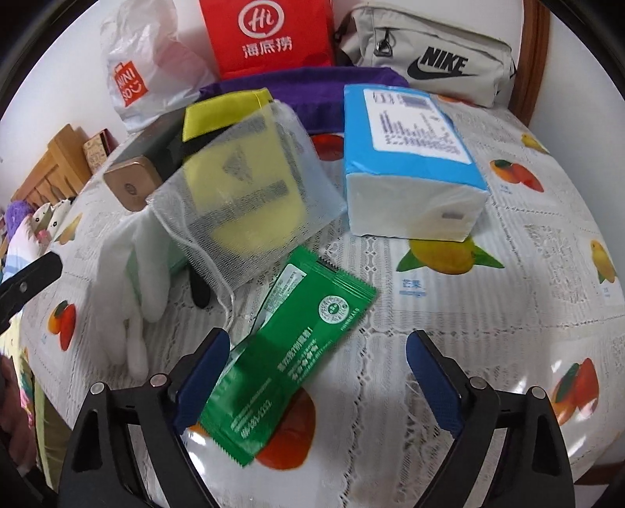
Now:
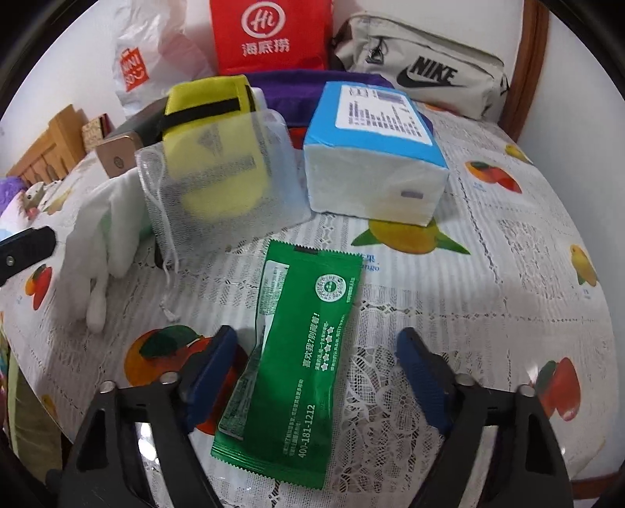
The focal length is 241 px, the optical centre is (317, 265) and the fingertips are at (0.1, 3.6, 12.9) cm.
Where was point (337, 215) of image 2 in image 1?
[378, 237]
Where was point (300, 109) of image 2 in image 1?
[319, 115]
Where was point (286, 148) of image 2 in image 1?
[315, 164]
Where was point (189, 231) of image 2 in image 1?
[224, 268]
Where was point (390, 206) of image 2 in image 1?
[431, 227]
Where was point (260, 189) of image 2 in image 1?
[296, 217]
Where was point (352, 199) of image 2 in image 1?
[393, 222]
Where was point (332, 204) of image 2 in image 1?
[373, 228]
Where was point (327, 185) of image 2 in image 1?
[368, 210]
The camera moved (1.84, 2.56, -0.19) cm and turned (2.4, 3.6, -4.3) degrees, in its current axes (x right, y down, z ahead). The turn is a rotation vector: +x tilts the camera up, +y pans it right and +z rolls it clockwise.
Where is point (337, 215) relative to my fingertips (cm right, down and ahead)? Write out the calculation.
Same point in image 1: (378, 237)
Lens distortion: small
Corrected for the turn = (378, 237) rotated by (-2.4, -3.6, 4.3) degrees = (363, 252)
Shift in y = 252 - 215 = 37 px
Pixels from centre = 252 - 265 = -13 px
Depth = (focal length * move down - pixels from centre * move ahead) / shift = (241 * 2.56 - (-13) * (-0.19)) / 37 = (616.96 - 2.47) / 37 = 614.49 / 37 = 16.6 cm
Right of the camera = (x - centre x) * depth / focal length = (337 - 317) * 16.6 / 241 = 1.4 cm
Down from the camera = (y - centre y) * depth / focal length = (215 - 265) * 16.6 / 241 = -3.4 cm
From the fingertips = (right, down, depth) - fingertips = (1.4, -3.4, 16.6) - (0.1, 3.6, 12.9) = (1.3, -7.0, 3.7) cm
Between the fingers? no
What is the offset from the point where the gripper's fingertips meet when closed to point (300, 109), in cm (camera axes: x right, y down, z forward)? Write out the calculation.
Same point in image 1: (319, 115)
Lens distortion: too large to triangulate
Estimated depth ≈ 23.3 cm
Right of the camera ≈ -1.9 cm
Down from the camera ≈ -17.8 cm
From the fingertips = (right, down, depth) - fingertips = (-1.9, -17.8, 23.3) - (0.1, 3.6, 12.9) = (-2.0, -21.4, 10.4) cm
Between the fingers? no
